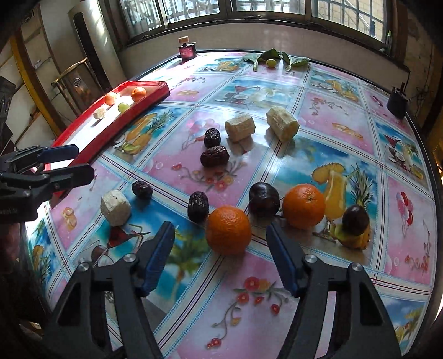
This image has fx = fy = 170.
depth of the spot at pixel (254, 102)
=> The spot at pixel (254, 102) has a depth from the camera of 243 millimetres.
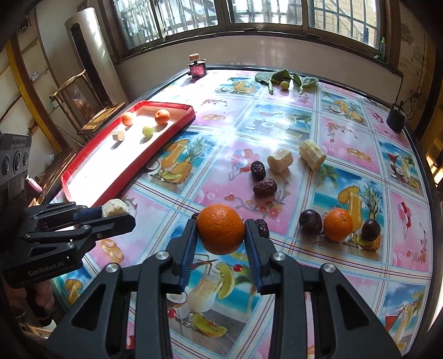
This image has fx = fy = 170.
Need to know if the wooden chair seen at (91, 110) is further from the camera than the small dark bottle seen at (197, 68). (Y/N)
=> Y
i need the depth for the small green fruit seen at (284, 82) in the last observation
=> The estimated depth of the small green fruit seen at (284, 82) in the last observation from the camera is 369 millimetres.
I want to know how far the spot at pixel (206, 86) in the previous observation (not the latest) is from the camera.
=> The range from the camera to the spot at pixel (206, 86) in the previous observation (not the latest) is 304 millimetres.
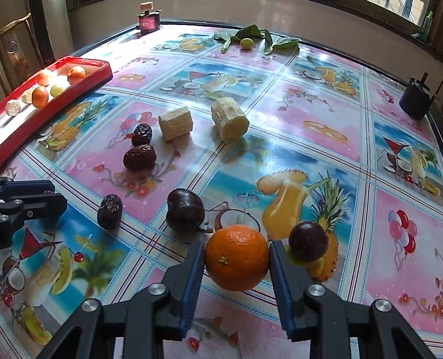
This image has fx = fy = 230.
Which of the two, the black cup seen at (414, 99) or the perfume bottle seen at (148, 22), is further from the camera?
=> Comparing how far the black cup seen at (414, 99) and the perfume bottle seen at (148, 22) are from the camera, the farther is the perfume bottle.
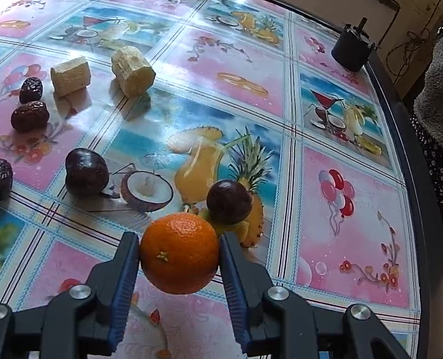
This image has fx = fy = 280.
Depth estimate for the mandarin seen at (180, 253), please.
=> The mandarin seen at (180, 253) is at a depth of 103 millimetres.
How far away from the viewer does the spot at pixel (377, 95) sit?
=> The distance from the camera to the spot at pixel (377, 95) is 378 millimetres.
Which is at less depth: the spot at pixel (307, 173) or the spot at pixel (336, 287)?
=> Comparing how far the spot at pixel (307, 173) and the spot at pixel (336, 287) are from the camera, the nearer is the spot at pixel (336, 287).
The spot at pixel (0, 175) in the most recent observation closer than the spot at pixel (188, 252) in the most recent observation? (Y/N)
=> N
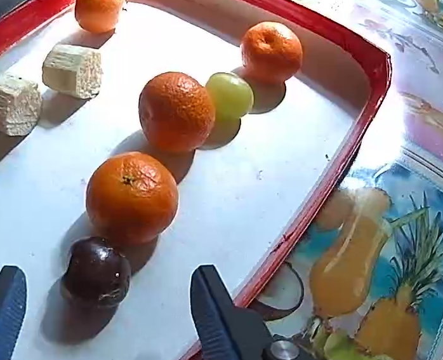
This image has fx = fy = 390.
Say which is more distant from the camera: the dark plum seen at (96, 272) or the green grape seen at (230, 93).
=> Given the dark plum seen at (96, 272) and the green grape seen at (230, 93), the farther one from the lens is the green grape.
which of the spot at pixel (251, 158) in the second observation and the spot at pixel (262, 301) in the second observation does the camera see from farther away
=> Of the spot at pixel (251, 158) in the second observation and the spot at pixel (262, 301) in the second observation, the one farther from the camera is the spot at pixel (251, 158) in the second observation.
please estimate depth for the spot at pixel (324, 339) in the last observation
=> The distance between the lens and the spot at pixel (324, 339) in the last observation is 152 millimetres.
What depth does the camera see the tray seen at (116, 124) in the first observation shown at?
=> In camera coordinates, the tray seen at (116, 124) in the first observation shown has a depth of 238 millimetres.
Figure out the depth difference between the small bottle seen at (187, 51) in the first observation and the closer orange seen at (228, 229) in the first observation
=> The additional distance from the camera to the small bottle seen at (187, 51) in the first observation, beyond the orange seen at (228, 229) in the first observation, is 336 millimetres.
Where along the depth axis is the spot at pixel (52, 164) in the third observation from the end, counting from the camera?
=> From the lens, the spot at pixel (52, 164) in the third observation from the end is about 202 millimetres away.
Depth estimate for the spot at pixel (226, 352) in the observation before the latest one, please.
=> The spot at pixel (226, 352) in the observation before the latest one appears at a camera distance of 133 millimetres.
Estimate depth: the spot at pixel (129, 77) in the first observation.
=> Seen from the camera, the spot at pixel (129, 77) in the first observation lies at a depth of 1579 millimetres.
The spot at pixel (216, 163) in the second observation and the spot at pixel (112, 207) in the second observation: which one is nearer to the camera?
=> Looking at the spot at pixel (216, 163) in the second observation and the spot at pixel (112, 207) in the second observation, what sits nearer the lens is the spot at pixel (112, 207) in the second observation.
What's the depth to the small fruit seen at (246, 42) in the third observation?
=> Looking through the camera, the small fruit seen at (246, 42) in the third observation is about 380 millimetres away.
